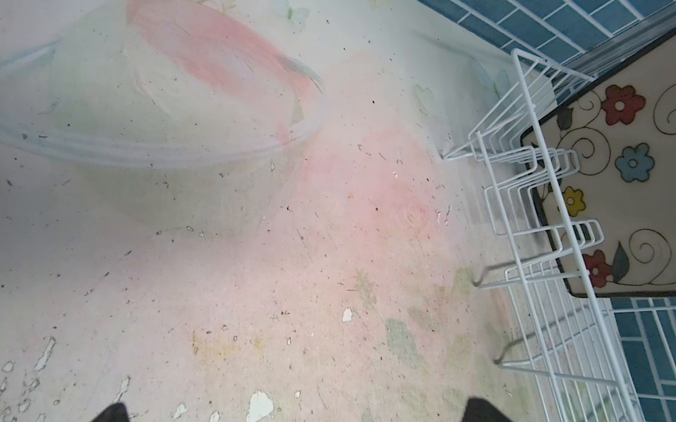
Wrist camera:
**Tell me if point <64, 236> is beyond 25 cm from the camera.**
no

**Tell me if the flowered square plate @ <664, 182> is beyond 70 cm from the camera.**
no

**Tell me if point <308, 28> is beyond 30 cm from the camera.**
yes

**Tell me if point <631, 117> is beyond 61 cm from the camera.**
no

